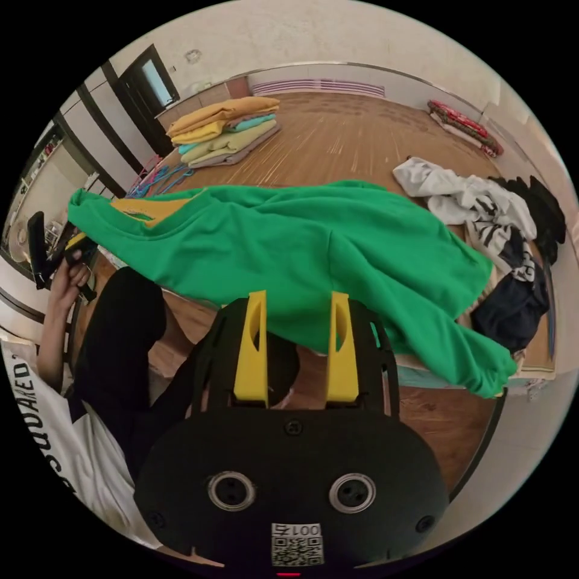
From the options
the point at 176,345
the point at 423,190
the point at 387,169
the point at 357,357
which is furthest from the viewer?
the point at 176,345

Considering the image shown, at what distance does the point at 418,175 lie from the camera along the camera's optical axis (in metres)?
0.26

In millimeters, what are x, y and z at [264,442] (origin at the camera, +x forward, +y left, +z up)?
(40, 8, -45)

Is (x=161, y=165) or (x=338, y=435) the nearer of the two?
(x=338, y=435)

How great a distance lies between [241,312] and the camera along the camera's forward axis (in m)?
0.10

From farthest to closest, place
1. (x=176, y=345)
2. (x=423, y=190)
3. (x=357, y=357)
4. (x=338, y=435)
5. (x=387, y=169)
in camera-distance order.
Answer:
(x=176, y=345) > (x=387, y=169) > (x=423, y=190) > (x=357, y=357) > (x=338, y=435)

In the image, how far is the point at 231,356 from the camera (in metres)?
0.07

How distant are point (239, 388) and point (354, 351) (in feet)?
0.18

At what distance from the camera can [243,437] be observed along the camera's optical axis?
40 millimetres

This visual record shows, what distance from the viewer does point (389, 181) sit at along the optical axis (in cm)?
30.9

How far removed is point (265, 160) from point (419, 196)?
15.92 inches

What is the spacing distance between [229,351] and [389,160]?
22.56 inches

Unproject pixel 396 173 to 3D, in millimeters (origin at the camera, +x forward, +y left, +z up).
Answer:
(300, -254, 291)

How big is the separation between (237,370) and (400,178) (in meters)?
0.47

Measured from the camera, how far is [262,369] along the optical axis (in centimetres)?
6.8

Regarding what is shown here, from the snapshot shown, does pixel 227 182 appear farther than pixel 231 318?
Yes

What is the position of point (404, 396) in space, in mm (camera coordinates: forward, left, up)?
(567, -497, -449)

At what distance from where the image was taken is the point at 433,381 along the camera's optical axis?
20.8 centimetres

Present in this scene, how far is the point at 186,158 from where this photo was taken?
1.287 feet

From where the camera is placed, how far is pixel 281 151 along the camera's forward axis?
39.9cm

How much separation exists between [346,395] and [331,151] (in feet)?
1.82
